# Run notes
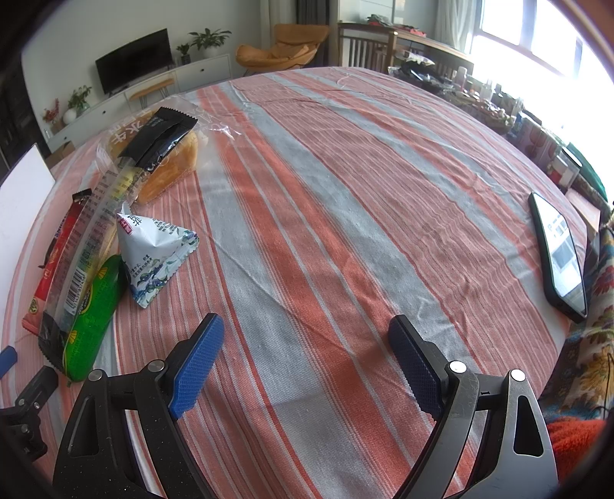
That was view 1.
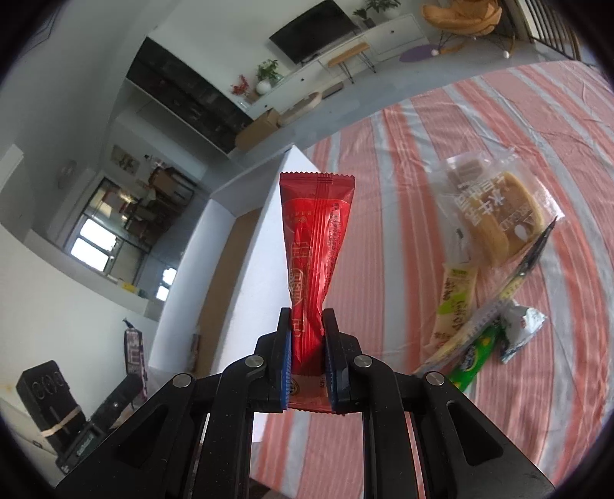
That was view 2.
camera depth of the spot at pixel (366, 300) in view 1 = 128 mm
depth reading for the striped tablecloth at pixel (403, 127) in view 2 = 385 mm
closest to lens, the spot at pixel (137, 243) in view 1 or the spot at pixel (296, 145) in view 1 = The spot at pixel (137, 243) in view 1
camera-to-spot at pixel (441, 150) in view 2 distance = 304 mm
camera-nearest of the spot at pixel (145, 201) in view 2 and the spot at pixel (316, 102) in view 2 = The spot at pixel (316, 102) in view 2
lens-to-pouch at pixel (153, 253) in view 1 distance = 122 mm
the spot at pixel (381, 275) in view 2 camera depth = 285 mm
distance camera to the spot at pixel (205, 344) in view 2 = 465 mm
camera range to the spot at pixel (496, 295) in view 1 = 124 mm
